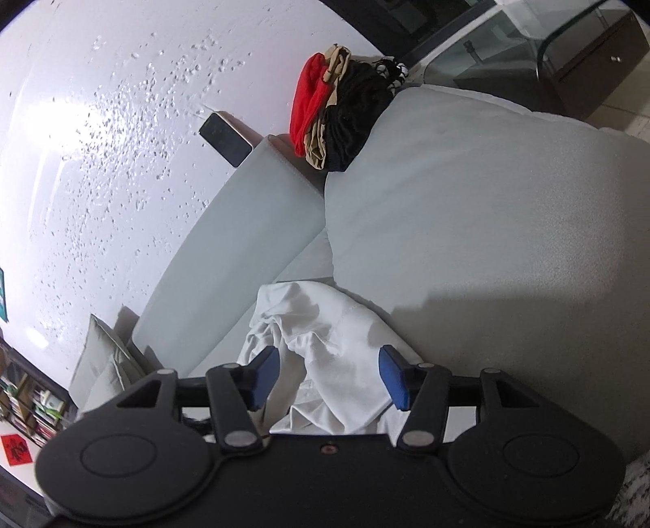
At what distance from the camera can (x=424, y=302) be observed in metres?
0.159

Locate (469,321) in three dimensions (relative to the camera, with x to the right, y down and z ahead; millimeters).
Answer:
(62, 18, 125)

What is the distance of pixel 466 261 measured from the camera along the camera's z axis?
0.140m

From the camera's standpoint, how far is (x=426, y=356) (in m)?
0.144

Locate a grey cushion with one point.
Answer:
(487, 227)

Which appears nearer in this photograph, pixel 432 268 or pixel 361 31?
pixel 432 268

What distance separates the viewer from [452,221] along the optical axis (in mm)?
162

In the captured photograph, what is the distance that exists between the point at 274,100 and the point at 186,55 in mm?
275

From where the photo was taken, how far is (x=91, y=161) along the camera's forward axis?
64.7 centimetres

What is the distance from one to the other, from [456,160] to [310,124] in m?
0.350

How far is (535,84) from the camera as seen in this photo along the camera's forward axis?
0.275m

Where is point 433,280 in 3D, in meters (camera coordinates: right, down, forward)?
(0.055, 0.000, 0.160)

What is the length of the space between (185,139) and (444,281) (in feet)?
2.523

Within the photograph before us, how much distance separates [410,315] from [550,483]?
13.4 cm

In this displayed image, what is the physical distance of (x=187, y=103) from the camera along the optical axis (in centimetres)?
60.6

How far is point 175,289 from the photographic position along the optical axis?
765mm

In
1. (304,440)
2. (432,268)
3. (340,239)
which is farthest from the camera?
(340,239)

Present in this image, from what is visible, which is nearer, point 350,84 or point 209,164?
point 350,84
